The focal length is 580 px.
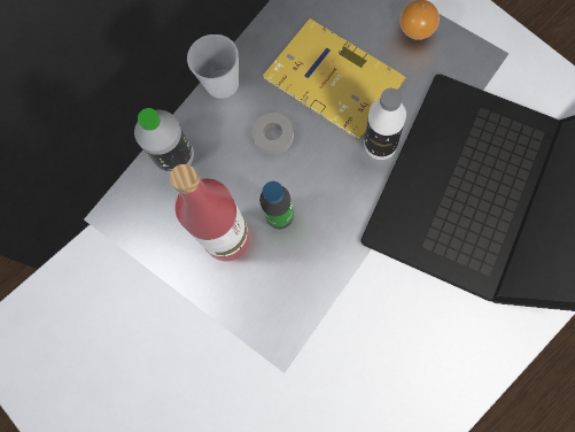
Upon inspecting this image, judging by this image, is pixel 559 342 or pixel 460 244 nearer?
pixel 460 244

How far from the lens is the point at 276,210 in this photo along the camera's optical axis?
0.848m

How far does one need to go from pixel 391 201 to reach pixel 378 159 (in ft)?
0.261

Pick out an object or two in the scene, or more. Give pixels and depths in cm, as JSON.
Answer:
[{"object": "bottle", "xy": [209, 214], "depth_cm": 72.8}, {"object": "book", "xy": [332, 77], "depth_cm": 99.6}]

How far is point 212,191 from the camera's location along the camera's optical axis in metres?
0.725

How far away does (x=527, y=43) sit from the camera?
1001 millimetres

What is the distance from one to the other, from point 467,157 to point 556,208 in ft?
0.530

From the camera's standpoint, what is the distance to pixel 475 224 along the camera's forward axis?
2.979 feet

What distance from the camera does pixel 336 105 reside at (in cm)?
98.2

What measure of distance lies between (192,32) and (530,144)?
845 millimetres

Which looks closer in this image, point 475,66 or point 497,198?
point 497,198

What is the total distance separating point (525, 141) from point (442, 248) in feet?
0.756

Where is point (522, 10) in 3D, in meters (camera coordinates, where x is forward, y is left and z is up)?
(2.035, -0.843, 0.734)

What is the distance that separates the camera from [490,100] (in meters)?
0.963

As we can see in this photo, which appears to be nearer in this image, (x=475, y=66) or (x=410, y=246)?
(x=410, y=246)

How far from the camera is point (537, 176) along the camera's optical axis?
0.923 m

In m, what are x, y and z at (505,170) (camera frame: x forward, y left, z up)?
(0.929, -0.353, 0.073)

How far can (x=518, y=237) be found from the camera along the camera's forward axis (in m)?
0.894
